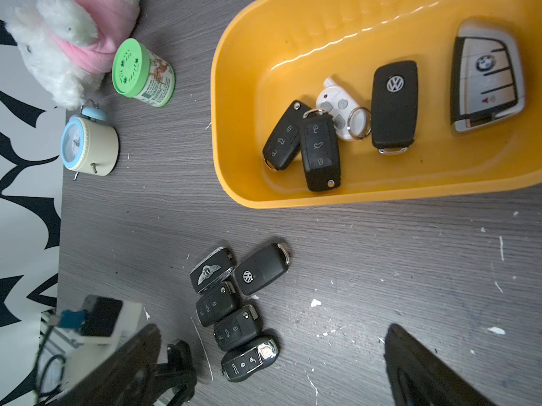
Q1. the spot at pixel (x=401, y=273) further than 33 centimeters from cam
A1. No.

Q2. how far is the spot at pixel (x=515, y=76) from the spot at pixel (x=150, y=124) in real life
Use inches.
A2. Approx. 16.9 inches.

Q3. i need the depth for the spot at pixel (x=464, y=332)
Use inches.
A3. Approx. 6.7 inches.

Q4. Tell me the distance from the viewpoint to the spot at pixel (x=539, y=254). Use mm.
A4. Approx. 150 millimeters.

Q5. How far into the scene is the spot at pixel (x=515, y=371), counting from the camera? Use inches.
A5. Approx. 6.1 inches.

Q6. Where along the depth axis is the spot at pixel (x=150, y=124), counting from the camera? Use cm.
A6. Approx. 37.9 centimeters.

